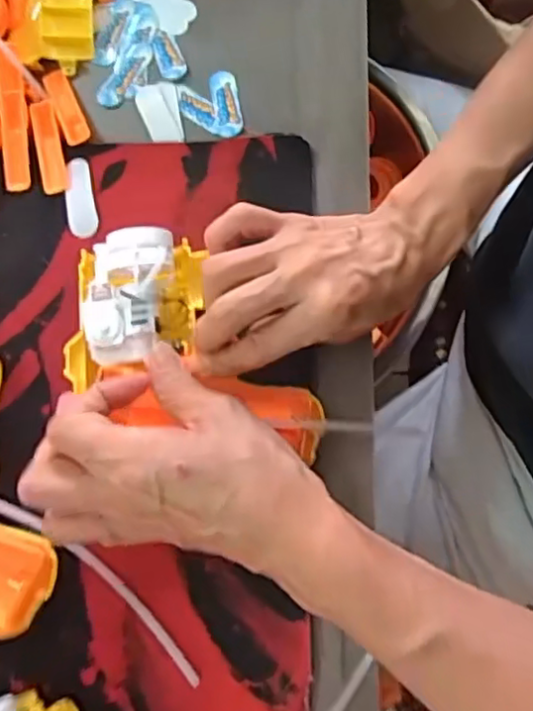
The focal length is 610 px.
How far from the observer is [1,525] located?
374 millimetres

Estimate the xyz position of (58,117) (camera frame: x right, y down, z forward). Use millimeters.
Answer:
(-134, -159, 404)

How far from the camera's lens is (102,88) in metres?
0.407

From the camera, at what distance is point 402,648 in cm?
28.6

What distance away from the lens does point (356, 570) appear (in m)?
0.289

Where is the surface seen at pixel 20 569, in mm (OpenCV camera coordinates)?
(-115, 93, 380)

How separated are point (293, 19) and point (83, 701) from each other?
1.353ft

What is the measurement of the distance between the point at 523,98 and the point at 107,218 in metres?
0.266

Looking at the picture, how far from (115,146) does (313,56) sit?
160 mm

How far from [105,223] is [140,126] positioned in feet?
0.223

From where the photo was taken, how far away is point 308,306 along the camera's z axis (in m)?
0.302

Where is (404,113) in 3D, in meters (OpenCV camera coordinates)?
(0.128, -0.229, 0.532)

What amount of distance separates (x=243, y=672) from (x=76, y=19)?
39.5 cm

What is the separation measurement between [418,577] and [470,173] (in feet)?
0.644

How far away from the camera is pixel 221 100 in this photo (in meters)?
0.393

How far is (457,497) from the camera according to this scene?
46.1 cm

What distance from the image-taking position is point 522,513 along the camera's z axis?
0.446 meters

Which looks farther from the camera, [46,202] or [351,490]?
[46,202]

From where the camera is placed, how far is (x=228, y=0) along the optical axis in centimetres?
40.9
